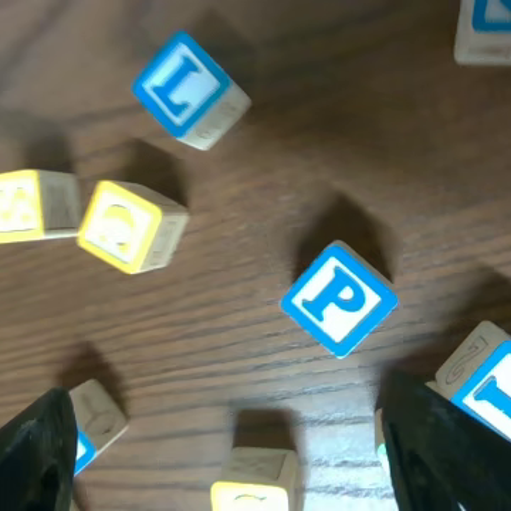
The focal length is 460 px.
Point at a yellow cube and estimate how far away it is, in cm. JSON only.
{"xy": [30, 198], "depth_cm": 19.7}
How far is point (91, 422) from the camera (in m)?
0.205
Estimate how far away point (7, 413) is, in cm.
24.7
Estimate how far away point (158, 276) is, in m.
0.214
